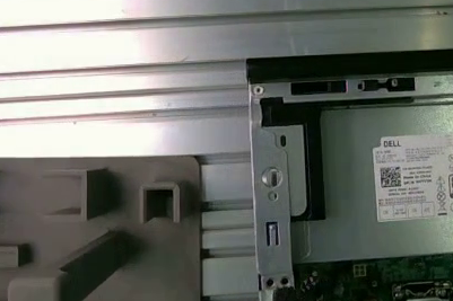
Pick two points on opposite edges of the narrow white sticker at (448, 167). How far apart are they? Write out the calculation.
Actual size ~ 4.1 cm
Opposite edges: (447, 134), (451, 214)
Size in the image = sqrt((451 - 447)**2 + (214 - 134)**2) = 80 px
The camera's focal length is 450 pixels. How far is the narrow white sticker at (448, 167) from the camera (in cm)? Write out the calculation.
Distance = focal length * actual size / size in the image = 450 * 4.1 / 80 = 23.1 cm
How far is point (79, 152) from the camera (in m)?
0.378
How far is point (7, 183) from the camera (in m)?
0.371
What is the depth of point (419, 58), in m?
0.215
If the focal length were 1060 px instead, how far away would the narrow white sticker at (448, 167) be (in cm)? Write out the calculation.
Distance = focal length * actual size / size in the image = 1060 * 4.1 / 80 = 54.3 cm
